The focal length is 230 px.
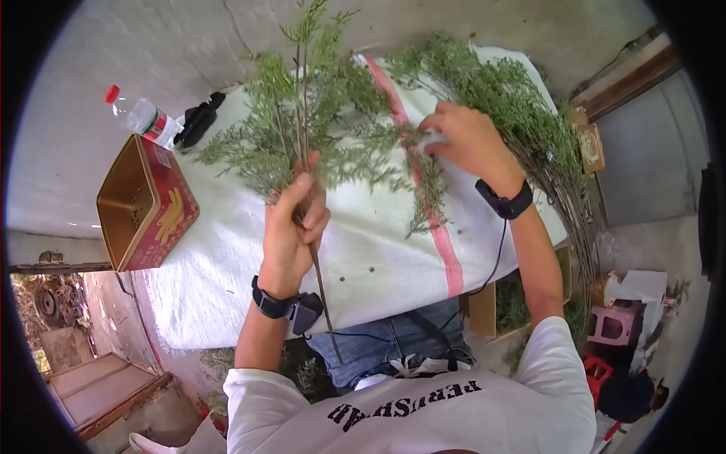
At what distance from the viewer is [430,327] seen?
1.686ft

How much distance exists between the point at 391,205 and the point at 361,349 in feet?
1.235

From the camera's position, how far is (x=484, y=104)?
1.131 ft

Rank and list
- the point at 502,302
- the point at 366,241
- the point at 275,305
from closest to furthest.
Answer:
the point at 275,305 → the point at 366,241 → the point at 502,302

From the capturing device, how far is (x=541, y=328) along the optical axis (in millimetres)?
230

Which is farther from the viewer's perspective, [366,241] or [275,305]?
[366,241]

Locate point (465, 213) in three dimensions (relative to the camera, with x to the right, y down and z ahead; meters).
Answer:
(0.173, -0.015, 0.366)

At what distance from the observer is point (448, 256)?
35.9 cm

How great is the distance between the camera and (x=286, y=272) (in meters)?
0.262

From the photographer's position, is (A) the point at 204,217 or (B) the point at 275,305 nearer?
(B) the point at 275,305

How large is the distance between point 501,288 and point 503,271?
538mm

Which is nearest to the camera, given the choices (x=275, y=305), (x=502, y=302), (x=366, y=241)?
(x=275, y=305)

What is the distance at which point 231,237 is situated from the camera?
353mm

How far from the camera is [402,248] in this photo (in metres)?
0.344

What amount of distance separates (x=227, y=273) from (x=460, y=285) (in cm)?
40.2

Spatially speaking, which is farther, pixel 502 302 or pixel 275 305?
pixel 502 302

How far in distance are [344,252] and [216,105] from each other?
0.393 metres

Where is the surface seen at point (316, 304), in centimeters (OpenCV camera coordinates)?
(-5.8, 10.3, 27.8)

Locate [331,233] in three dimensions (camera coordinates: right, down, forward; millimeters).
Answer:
(-47, 17, 351)

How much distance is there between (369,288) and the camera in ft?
1.173

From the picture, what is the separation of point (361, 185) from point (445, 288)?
21.9cm

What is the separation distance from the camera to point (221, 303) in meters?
0.343

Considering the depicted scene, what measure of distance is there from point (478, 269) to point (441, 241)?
0.297ft
